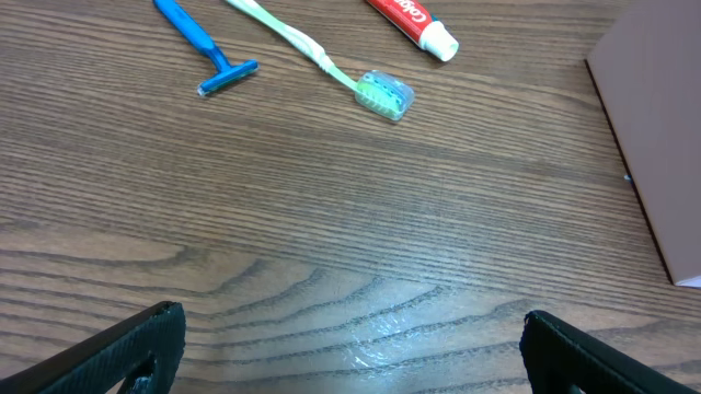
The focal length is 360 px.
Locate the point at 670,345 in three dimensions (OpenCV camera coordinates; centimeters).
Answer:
(16.4, 7.6, 18.1)

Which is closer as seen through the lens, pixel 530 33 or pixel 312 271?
pixel 312 271

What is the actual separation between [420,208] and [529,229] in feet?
0.215

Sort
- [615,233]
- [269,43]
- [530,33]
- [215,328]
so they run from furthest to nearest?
[530,33], [269,43], [615,233], [215,328]

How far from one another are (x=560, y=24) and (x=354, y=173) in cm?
24.3

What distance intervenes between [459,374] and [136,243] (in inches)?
6.85

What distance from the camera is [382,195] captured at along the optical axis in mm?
209

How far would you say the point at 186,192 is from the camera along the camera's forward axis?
199 millimetres

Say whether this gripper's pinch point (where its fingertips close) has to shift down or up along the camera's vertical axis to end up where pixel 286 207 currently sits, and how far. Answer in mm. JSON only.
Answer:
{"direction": "up", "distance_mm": 28}

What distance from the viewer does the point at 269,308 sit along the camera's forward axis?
17.4 centimetres

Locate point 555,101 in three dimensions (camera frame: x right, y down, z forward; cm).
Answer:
(15.0, -7.1, 25.9)

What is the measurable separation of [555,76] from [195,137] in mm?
265

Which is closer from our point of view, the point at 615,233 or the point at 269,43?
the point at 615,233

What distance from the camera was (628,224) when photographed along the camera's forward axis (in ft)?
0.702

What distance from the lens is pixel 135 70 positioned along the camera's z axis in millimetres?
238

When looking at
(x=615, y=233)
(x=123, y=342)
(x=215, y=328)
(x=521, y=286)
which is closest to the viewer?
(x=123, y=342)

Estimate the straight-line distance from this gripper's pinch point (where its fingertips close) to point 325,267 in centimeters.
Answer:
9.2

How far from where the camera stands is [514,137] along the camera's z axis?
239mm

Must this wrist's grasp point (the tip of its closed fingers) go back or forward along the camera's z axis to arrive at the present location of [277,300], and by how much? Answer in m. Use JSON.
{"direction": "forward", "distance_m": 0.081}

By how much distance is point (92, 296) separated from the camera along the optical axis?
0.555 ft

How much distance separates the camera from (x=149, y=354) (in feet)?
0.263

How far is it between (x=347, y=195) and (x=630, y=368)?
0.514 feet

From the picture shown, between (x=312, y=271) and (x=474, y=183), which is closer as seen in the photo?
(x=312, y=271)

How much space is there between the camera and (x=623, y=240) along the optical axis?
209 mm

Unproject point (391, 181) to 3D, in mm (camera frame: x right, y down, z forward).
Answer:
(24, -10, 214)

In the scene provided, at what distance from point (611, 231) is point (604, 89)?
110 mm

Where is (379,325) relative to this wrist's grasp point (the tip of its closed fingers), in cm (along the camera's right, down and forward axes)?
(1.5, 2.9, 7.9)
